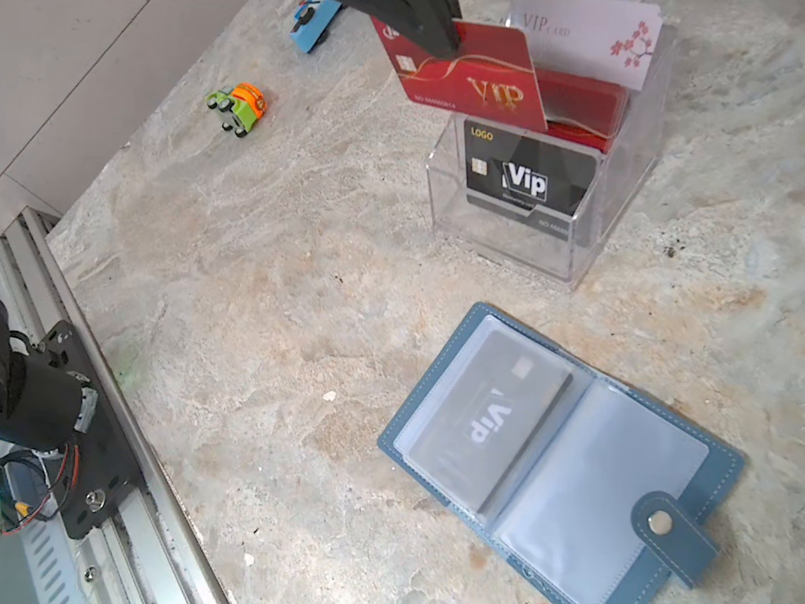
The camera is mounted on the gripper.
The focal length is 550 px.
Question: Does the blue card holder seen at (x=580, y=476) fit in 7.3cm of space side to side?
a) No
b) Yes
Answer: a

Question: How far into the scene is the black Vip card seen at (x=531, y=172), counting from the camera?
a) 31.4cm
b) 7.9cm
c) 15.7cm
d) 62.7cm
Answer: a

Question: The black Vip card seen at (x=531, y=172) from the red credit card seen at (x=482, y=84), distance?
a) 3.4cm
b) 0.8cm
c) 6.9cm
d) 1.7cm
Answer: c

